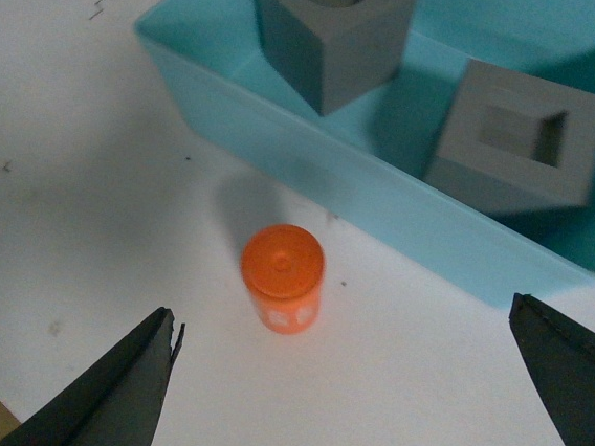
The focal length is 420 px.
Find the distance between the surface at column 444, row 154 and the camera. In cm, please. 25.9 cm
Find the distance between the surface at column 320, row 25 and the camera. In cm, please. 30.3 cm
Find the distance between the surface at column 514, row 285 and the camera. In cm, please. 24.6 cm
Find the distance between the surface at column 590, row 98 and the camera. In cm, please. 27.7 cm
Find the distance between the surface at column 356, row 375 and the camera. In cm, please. 28.0 cm
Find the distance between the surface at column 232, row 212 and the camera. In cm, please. 33.2 cm
